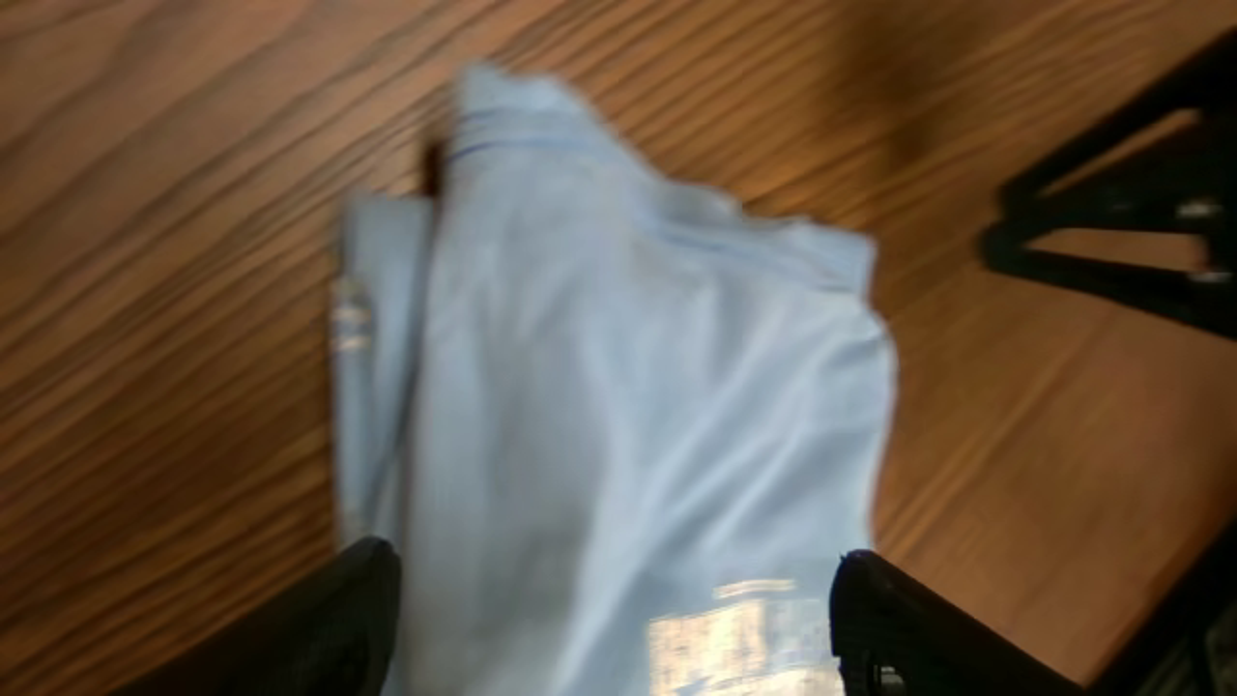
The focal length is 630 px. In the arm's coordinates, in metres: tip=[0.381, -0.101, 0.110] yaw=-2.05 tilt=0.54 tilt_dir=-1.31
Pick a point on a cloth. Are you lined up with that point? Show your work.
Cloth: at (615, 350)
Where the gripper would land: (480, 429)
Offset right in the picture ≈ 0.043 m
Offset up in the picture ≈ 0.022 m
Picture right, in the arm's axes = (cos(yaw), sin(yaw)) = (cos(-2.05), sin(-2.05)) = (-0.461, -0.887)
Picture up, in the arm's axes = (-sin(yaw), cos(yaw)) = (0.887, -0.461)
Move = offset right × picture right + offset up × picture up = 0.043 × (-0.461, -0.887) + 0.022 × (0.887, -0.461) = (0.000, -0.048) m
Goal = tip + move = (0.381, -0.101) + (0.000, -0.048) = (0.381, -0.149) m
Length of the move = √(0.000² + (-0.048)²) = 0.048 m
Lined up (within 0.02 m)? 0.048 ≥ 0.02, so no
